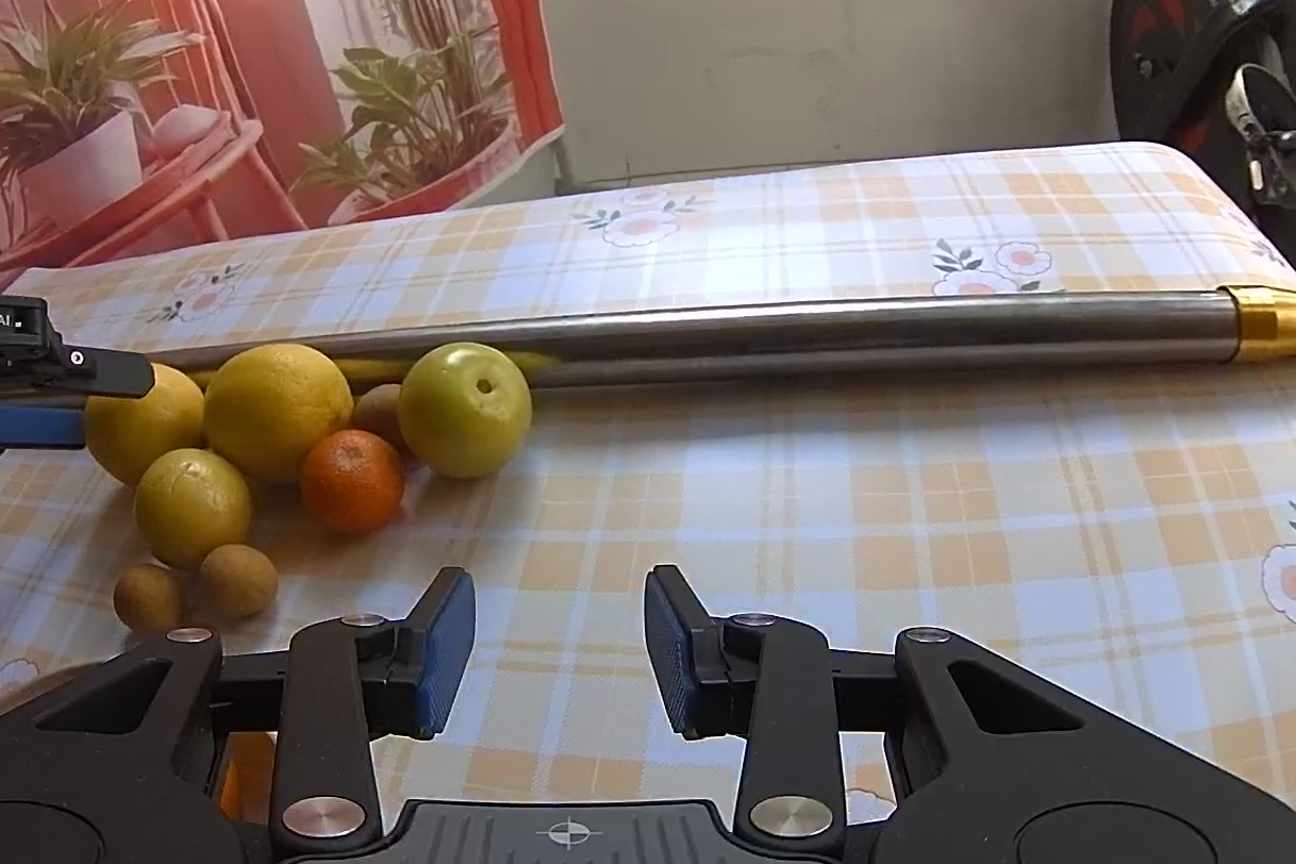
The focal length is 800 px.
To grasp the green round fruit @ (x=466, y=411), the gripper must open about 5 centimetres.
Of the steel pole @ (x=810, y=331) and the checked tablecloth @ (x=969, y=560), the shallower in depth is the checked tablecloth.
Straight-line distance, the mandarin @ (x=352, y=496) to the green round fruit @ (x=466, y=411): 5 centimetres.
